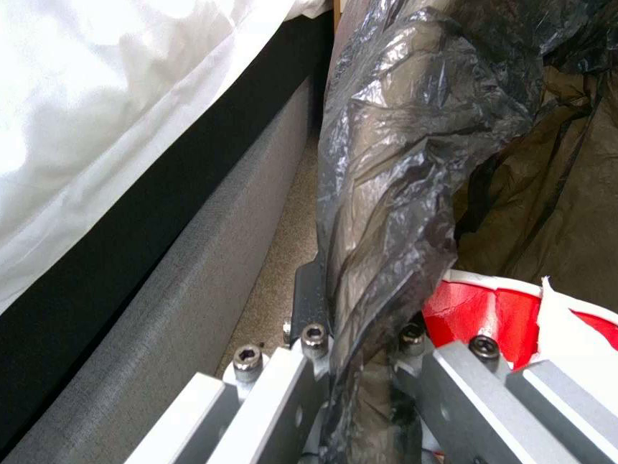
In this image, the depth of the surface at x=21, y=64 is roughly 22.8 centimetres.
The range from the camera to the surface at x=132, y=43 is 28.1 centimetres.
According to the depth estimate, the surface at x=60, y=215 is 25.8 centimetres from the camera.
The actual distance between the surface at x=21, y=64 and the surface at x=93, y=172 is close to 6.7 centimetres.
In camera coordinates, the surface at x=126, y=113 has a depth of 28.7 centimetres.
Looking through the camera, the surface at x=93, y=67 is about 26.2 centimetres away.
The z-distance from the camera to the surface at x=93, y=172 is 27.2 centimetres.
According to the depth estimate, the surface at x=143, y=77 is 29.3 centimetres from the camera.
